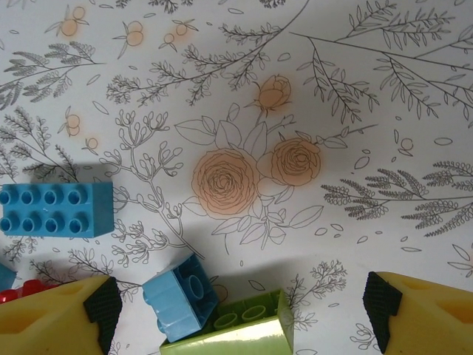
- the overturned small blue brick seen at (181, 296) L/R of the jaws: Left.
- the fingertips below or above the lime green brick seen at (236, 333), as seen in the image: Above.
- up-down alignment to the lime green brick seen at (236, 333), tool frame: Down by 5cm.
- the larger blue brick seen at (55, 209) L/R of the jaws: Left.
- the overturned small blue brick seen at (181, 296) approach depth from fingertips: 3cm.
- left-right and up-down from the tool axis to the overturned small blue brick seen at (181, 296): Left by 3cm, then down by 4cm.
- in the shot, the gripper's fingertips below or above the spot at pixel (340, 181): Below.
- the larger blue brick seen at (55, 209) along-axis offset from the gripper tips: 7cm.
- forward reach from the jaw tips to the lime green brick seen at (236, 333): 2cm.
